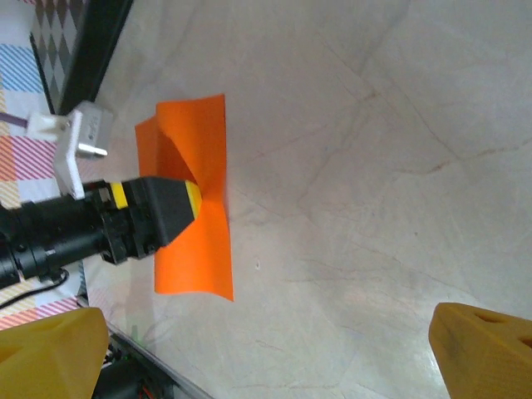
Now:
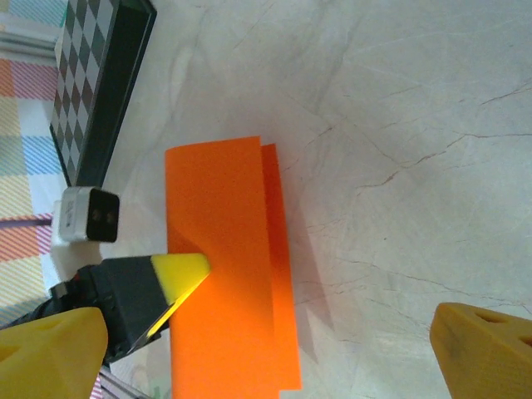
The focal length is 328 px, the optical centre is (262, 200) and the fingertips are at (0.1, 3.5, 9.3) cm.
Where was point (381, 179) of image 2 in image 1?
[426, 166]
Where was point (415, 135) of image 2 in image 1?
[482, 122]
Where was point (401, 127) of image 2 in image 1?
[467, 109]
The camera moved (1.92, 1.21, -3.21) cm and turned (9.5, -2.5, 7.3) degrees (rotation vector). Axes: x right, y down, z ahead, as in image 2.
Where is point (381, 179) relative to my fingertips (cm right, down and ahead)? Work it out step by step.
In image 1: (426, 166)
Lens distortion: small
Without the rotation = (426, 166) rotated by (-9.5, 2.5, -7.3) degrees = (440, 198)
Disparity in x = 440 - 381 = 59 px
Pixels from centre = 440 - 262 = 178 px
Depth = (focal length × move right - pixels from centre × move ahead) / disparity = (328 × 1.92 - 178 × (-3.21)) / 59 = (629.76 - (-571.38)) / 59 = 1201.14 / 59 = 20.4 cm
Right of the camera = (x - centre x) × depth / focal length = (381 - 262) × 20.4 / 328 = 7.4 cm
Down from the camera = (y - centre y) × depth / focal length = (179 - 200) × 20.4 / 328 = -1.3 cm
From the fingertips = (right, down, depth) - fingertips = (7.4, -1.3, 20.4) - (0.1, 3.5, 9.3) = (7.3, -4.8, 11.1) cm
Between the fingers? no
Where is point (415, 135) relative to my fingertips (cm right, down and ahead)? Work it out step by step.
In image 1: (482, 122)
Lens distortion: small
Without the rotation = (482, 122) rotated by (-9.5, 2.5, -7.3) degrees = (487, 148)
Disparity in x = 487 - 415 = 72 px
Pixels from centre = 487 - 262 = 225 px
Depth = (focal length × move right - pixels from centre × move ahead) / disparity = (328 × 1.92 - 225 × (-3.21)) / 72 = (629.76 - (-722.25)) / 72 = 1352.01 / 72 = 18.8 cm
Right of the camera = (x - centre x) × depth / focal length = (415 - 262) × 18.8 / 328 = 8.8 cm
Down from the camera = (y - centre y) × depth / focal length = (135 - 200) × 18.8 / 328 = -3.7 cm
From the fingertips = (right, down, depth) - fingertips = (8.8, -3.7, 18.8) - (0.1, 3.5, 9.3) = (8.7, -7.2, 9.5) cm
Between the fingers? no
